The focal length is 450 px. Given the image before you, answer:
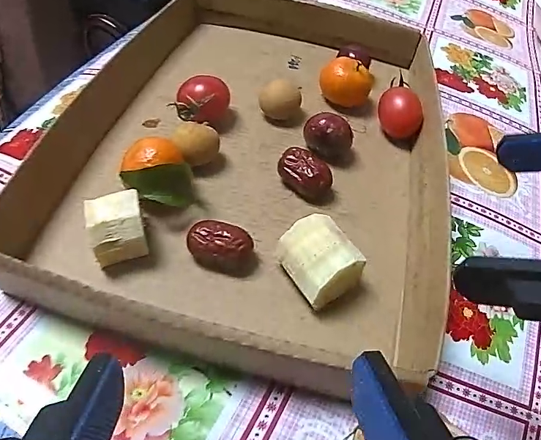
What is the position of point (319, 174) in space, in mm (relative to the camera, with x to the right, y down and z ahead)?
(26, -24, 236)

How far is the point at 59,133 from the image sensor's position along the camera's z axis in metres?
0.225

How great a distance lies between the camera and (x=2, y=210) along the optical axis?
18.8cm

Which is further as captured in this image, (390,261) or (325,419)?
(390,261)

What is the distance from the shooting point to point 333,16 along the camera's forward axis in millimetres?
346

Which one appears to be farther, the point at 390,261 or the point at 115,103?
the point at 115,103

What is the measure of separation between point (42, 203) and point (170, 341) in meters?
0.111

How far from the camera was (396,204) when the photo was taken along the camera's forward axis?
254 millimetres

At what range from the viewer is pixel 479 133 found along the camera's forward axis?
31.8 cm

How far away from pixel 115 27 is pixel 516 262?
141.9cm

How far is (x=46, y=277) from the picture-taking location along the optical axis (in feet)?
0.525

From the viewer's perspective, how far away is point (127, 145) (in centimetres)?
26.4

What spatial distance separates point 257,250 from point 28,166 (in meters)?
0.124

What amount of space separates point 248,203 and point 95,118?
11.1 cm

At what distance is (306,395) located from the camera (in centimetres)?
17.9

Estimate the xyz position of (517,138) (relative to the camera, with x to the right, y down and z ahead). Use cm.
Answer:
(11.2, -3.8, 18.1)

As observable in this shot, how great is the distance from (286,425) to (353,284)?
7.6 centimetres

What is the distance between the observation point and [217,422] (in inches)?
6.59

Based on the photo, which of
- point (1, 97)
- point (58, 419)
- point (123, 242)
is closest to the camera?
point (58, 419)

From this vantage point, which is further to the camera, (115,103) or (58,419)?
(115,103)

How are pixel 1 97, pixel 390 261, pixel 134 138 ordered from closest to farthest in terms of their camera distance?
pixel 390 261
pixel 134 138
pixel 1 97

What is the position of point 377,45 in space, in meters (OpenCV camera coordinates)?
(0.091, -0.146, 0.353)

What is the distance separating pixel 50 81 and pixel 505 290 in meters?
1.518
